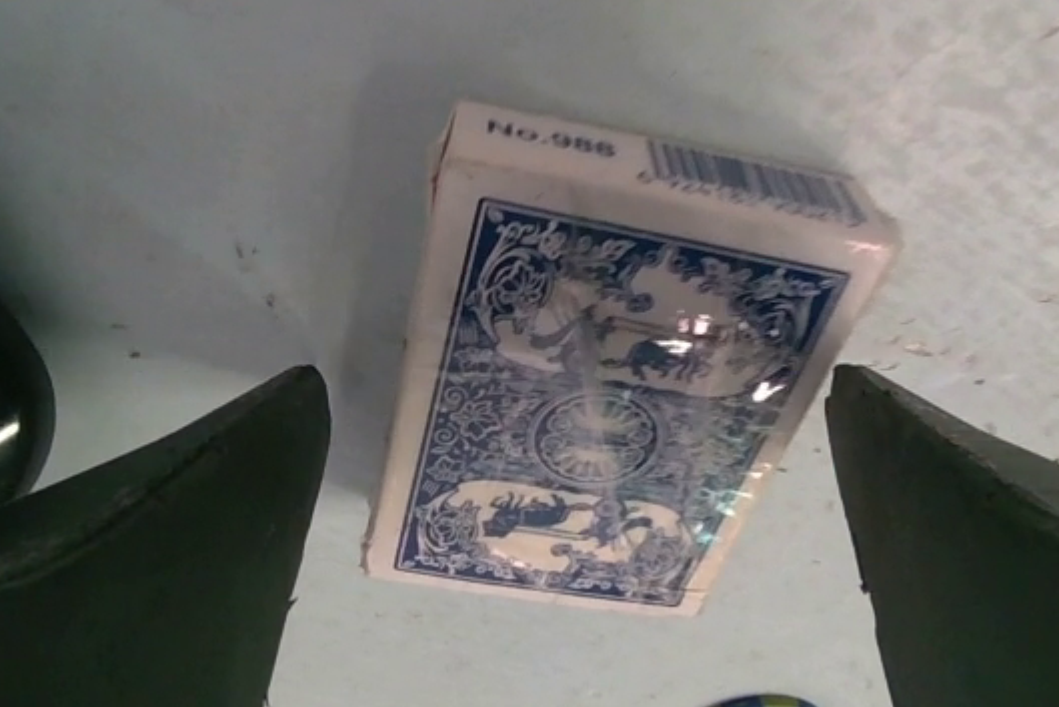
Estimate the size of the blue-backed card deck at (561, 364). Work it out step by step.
Physical size ≈ 6.4 cm
Endpoints: (407, 336), (807, 410)
Size in the image = sqrt((807 - 407)^2 + (410 - 336)^2) = 407 px
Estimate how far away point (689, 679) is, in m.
0.216
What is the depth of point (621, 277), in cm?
12.2
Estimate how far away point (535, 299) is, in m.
0.124
